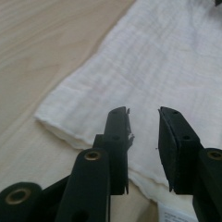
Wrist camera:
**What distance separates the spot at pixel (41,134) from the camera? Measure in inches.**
Around 5.2 in.

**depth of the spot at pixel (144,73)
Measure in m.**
It's roughly 0.180 m from the lens.

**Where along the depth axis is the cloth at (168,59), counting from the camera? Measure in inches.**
About 7.7 in.

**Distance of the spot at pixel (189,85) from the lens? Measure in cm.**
The depth is 18.5 cm.

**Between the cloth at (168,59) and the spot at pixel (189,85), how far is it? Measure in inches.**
roughly 1.3 in

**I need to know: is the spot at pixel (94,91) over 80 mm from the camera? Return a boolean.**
True

